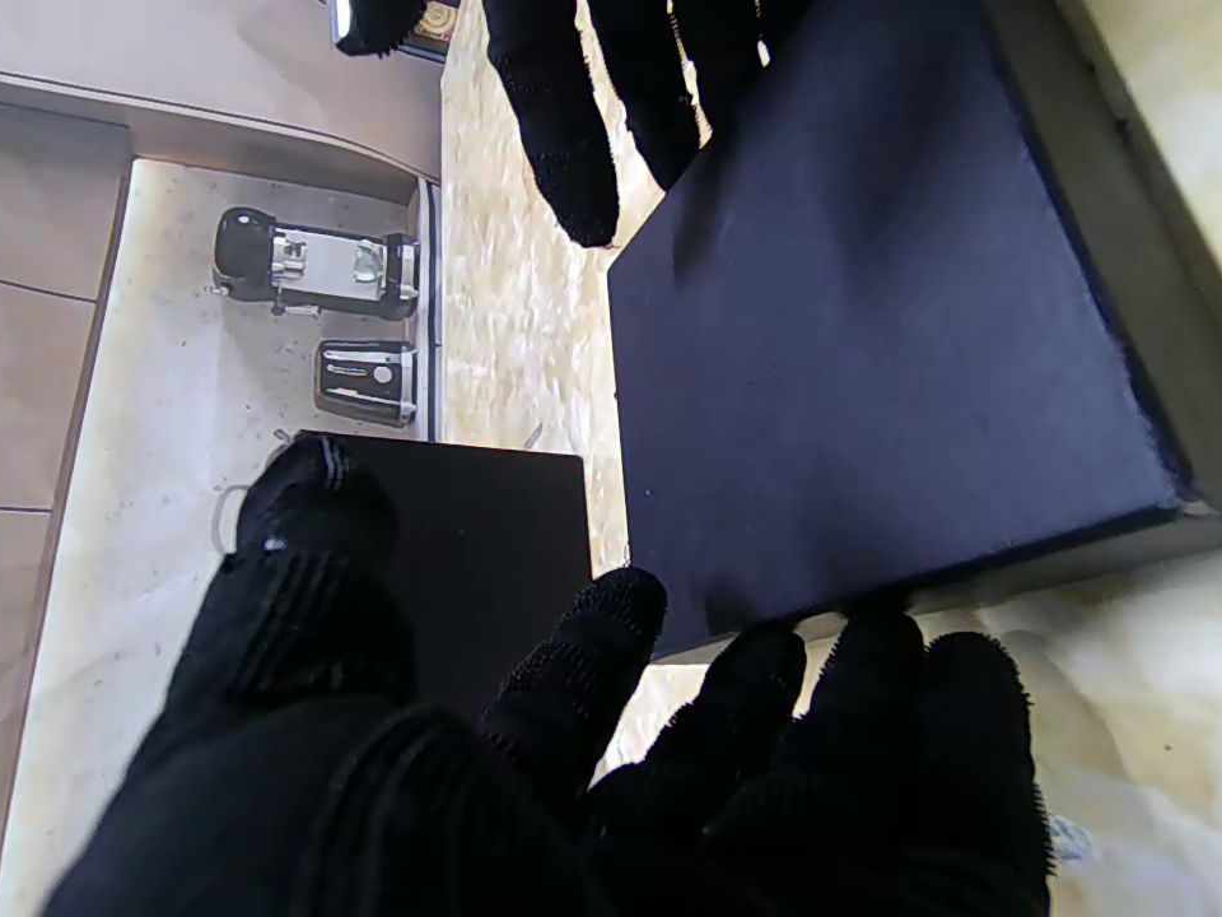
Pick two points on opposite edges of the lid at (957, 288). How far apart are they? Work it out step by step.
True size: about 13.9 cm
Opposite edges: (615, 357), (1182, 244)
Size in pixels = sqrt((1182 - 615)^2 + (357 - 244)^2) = 578 px
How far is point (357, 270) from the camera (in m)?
0.850
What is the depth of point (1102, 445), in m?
0.099
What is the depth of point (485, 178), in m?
0.669
